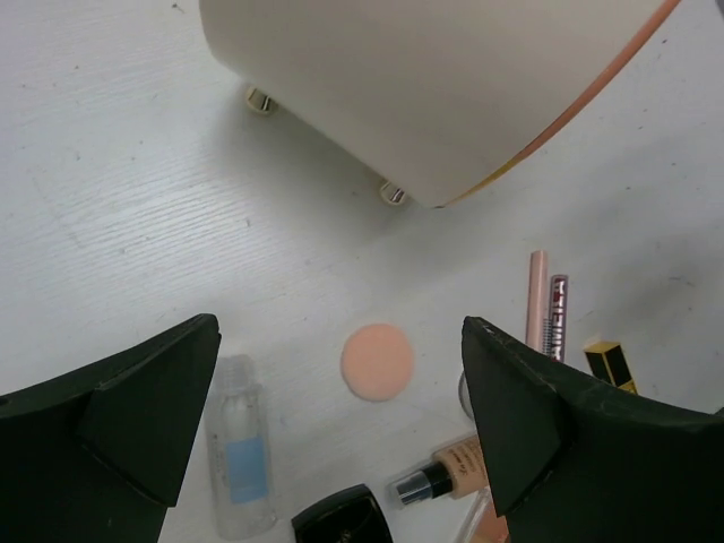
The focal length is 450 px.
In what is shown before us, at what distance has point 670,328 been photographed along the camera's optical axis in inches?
17.53

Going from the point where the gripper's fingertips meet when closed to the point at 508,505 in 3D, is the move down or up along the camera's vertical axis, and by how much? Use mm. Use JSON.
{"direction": "down", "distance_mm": 37}

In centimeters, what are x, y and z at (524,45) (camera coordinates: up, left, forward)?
(8.7, -6.4, 16.6)

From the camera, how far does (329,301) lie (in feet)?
1.153

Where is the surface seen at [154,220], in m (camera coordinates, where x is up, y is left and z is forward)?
(0.041, 0.145, 0.322)

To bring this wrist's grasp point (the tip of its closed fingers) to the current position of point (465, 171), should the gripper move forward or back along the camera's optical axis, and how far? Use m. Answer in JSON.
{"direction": "forward", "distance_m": 0.069}

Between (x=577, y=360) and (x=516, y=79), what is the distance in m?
0.318

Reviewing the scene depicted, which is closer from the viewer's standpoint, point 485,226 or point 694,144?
point 485,226

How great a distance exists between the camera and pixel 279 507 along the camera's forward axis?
325 millimetres

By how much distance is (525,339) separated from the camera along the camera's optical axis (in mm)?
398

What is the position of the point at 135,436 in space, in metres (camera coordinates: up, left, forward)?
(-0.035, 0.048, 0.096)

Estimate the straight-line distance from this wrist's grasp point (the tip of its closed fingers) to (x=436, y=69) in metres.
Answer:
0.114

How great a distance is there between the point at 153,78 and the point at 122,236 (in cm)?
12.3

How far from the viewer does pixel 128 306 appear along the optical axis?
0.311m

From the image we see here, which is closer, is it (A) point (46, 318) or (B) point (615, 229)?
(A) point (46, 318)

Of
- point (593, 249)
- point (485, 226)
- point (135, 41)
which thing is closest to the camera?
point (135, 41)

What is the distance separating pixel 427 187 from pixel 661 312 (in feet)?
1.137

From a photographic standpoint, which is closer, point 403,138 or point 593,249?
point 403,138

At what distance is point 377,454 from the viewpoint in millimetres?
349

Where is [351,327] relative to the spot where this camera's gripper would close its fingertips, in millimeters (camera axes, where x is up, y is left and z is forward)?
(-24, -4, 205)

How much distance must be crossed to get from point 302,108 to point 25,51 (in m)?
0.222

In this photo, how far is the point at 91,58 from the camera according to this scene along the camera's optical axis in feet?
1.052

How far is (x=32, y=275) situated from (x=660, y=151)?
585 millimetres

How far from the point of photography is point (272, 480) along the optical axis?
11.83 inches

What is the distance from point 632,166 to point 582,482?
0.482 meters

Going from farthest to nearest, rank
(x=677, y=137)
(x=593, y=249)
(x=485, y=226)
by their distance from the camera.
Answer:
(x=677, y=137) > (x=593, y=249) > (x=485, y=226)

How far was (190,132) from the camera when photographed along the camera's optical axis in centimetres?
33.5
